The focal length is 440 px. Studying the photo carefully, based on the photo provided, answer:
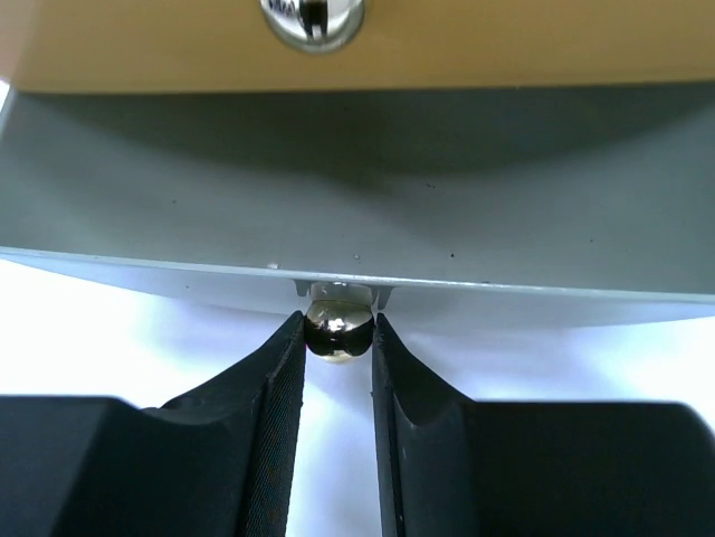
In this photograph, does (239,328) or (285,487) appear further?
(239,328)

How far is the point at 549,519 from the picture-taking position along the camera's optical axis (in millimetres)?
29

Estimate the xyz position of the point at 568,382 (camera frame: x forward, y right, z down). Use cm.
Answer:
(18.4, 8.9, 4.5)

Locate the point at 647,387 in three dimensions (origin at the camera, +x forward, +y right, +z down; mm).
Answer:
(179, 120, 47)

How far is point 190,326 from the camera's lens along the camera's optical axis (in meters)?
0.213

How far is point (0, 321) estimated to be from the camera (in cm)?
22.8

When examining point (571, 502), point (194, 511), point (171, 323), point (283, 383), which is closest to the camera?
point (571, 502)

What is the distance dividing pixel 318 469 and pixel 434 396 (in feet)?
0.426

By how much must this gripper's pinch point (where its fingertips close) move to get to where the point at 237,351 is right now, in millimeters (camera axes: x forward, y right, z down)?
(57, -51, 20)

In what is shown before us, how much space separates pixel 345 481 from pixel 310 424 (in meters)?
0.028

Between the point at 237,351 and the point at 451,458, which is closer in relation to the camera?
the point at 451,458

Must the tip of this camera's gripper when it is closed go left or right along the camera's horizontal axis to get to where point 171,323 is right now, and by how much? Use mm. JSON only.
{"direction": "left", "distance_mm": 85}

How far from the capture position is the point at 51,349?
0.221 m

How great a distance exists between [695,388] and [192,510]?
0.666ft

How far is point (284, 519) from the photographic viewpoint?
8.8cm

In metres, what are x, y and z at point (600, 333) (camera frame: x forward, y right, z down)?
(0.186, 0.104, 0.025)

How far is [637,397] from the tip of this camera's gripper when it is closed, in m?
0.130

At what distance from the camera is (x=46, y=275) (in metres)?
0.230

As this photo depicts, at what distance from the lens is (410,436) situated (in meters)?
0.043

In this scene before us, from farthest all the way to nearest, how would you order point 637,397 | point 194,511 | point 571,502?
point 637,397
point 194,511
point 571,502

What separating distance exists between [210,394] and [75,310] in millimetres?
185

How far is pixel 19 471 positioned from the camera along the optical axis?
3.1 cm

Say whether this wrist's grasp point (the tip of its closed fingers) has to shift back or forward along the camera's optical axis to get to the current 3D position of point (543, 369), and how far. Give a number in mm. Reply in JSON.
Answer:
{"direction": "forward", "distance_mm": 37}

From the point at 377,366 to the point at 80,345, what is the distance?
18.9 cm

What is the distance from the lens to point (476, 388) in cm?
18.8

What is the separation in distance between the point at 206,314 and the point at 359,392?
8.3cm

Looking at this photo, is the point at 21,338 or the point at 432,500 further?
the point at 21,338
